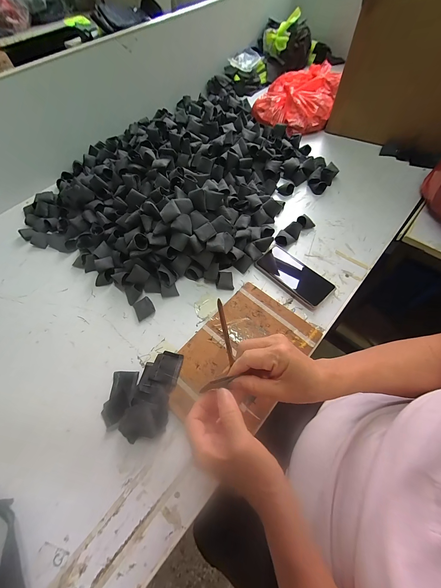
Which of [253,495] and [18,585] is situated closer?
[253,495]

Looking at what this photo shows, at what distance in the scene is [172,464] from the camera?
1.187 feet

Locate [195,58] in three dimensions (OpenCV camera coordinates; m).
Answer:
(-0.091, -0.851, 0.855)

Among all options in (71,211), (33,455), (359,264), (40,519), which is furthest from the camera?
(71,211)

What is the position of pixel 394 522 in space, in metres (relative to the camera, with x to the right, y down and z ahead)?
(0.142, 0.186, 0.192)

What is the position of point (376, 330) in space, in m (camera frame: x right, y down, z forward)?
(0.688, 0.161, 1.046)

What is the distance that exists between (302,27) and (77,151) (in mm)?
978

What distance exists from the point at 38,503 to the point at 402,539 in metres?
0.449

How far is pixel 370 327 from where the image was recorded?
1049 millimetres

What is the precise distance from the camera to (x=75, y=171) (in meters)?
0.729

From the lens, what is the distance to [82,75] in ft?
2.482

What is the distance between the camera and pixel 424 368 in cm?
28.5

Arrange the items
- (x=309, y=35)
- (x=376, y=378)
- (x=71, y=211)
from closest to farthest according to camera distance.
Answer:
(x=376, y=378) < (x=71, y=211) < (x=309, y=35)

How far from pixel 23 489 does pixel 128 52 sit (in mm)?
1067

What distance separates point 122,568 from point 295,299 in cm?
47.9

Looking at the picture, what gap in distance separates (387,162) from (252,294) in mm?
594

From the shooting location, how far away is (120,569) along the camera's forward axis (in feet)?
1.002

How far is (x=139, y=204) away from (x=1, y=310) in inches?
14.91

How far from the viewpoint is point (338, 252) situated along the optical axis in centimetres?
53.8

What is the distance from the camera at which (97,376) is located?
0.432m

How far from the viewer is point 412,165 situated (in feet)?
2.190

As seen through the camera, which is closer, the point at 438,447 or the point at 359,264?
the point at 438,447
